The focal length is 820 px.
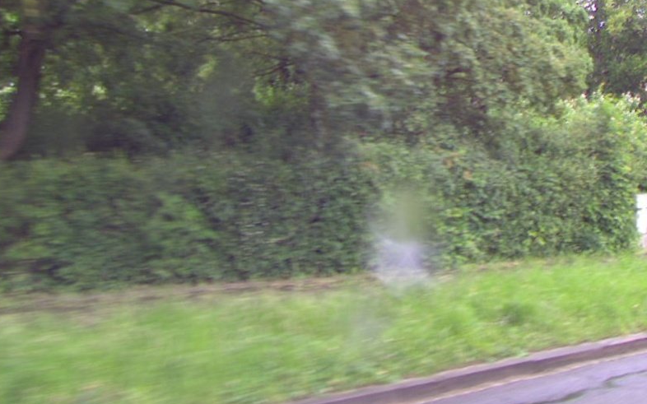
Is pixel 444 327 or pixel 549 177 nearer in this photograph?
pixel 444 327

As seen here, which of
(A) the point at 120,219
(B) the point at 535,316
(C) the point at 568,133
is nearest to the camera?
(B) the point at 535,316

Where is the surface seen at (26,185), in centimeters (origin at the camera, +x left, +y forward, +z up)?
(337, 916, 18)

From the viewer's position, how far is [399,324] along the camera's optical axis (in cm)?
730

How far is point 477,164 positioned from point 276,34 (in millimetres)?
7783

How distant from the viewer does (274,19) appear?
8647 mm

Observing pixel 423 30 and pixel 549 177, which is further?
pixel 549 177

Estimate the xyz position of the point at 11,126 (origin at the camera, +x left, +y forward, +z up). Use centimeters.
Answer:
(450, 1165, 105)

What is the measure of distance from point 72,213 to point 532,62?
10.2 meters

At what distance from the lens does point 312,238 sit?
40.8 feet

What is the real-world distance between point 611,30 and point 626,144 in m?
40.0

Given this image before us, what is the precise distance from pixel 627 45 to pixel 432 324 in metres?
55.8

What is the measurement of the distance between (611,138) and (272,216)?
11.0m

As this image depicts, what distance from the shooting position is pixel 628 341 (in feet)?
28.3

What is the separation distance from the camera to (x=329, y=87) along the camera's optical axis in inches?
347

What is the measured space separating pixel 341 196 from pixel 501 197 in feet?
15.1

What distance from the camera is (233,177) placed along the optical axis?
36.8ft

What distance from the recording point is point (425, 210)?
14219 mm

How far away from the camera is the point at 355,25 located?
29.8 feet

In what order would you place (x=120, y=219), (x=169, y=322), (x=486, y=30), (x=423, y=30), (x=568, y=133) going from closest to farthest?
(x=169, y=322), (x=120, y=219), (x=423, y=30), (x=486, y=30), (x=568, y=133)

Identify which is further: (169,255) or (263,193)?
(263,193)

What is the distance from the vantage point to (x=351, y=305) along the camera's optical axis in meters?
7.78

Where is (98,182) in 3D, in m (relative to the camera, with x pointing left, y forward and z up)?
(2.72, 9.74, 0.22)
